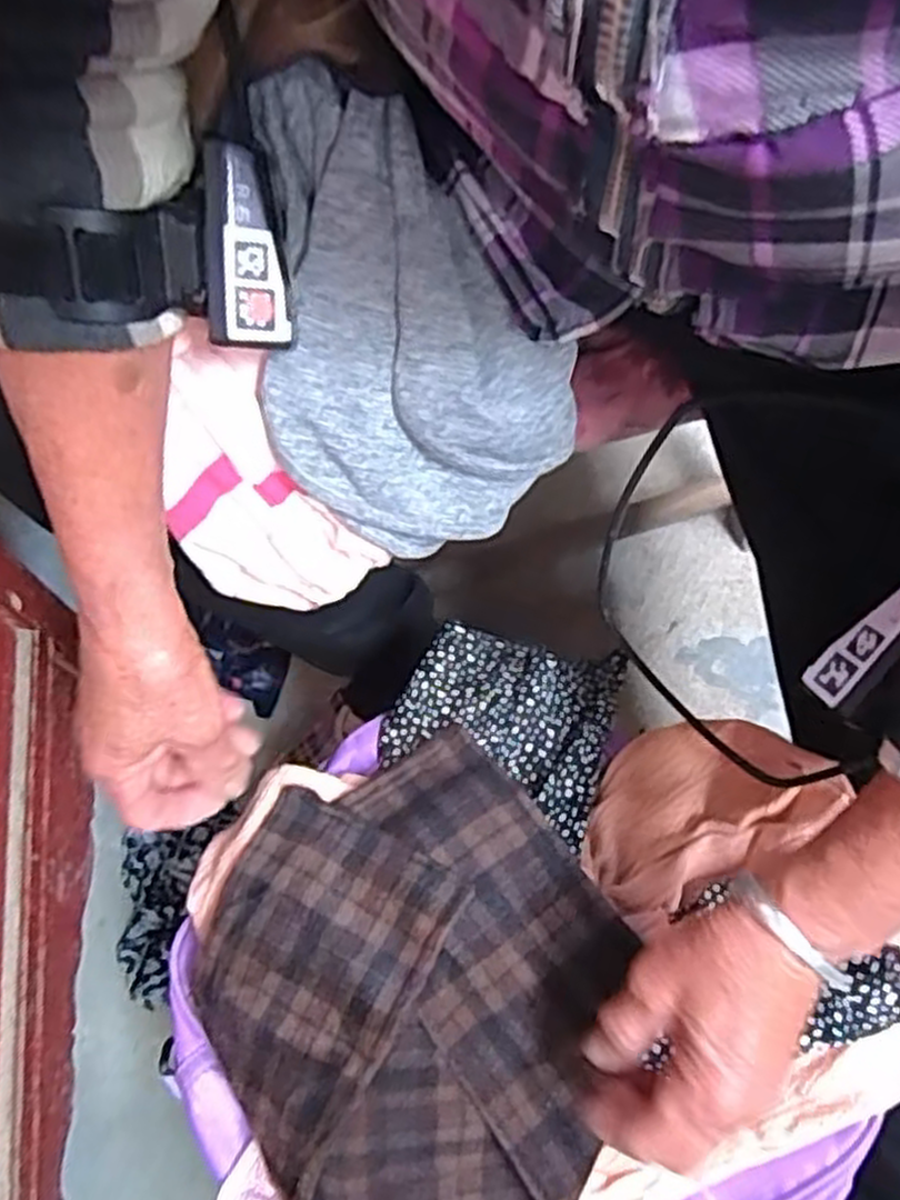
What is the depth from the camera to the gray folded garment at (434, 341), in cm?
36.9
